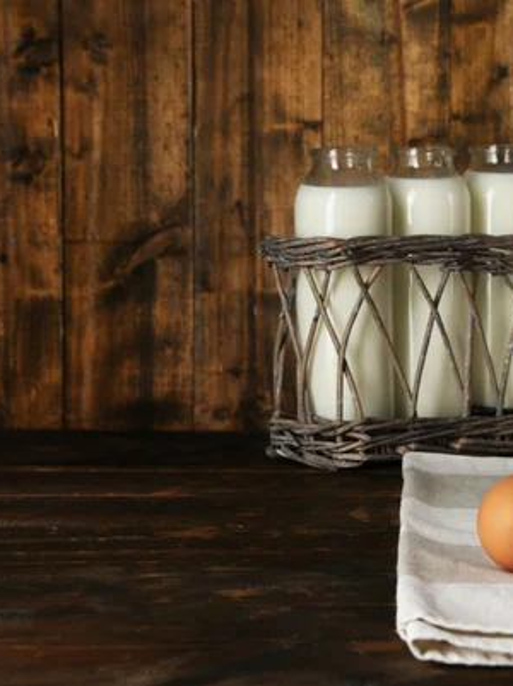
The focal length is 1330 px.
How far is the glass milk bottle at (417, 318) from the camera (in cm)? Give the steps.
Edge pixels: (427, 146), (437, 417)
Physical size ≈ 26.0 cm
Size in the image = √((437 − 427)² + (417 − 146)²) = 271 px
Distance = focal length × physical size / size in the image = 1330 × 26.0 / 271 = 127.6 cm
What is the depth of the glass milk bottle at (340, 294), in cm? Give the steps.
Edge pixels: (340, 146), (345, 420)
Physical size ≈ 25.7 cm
Size in the image = √((345 − 340)² + (420 − 146)²) = 274 px
Distance = focal length × physical size / size in the image = 1330 × 25.7 / 274 = 124.7 cm
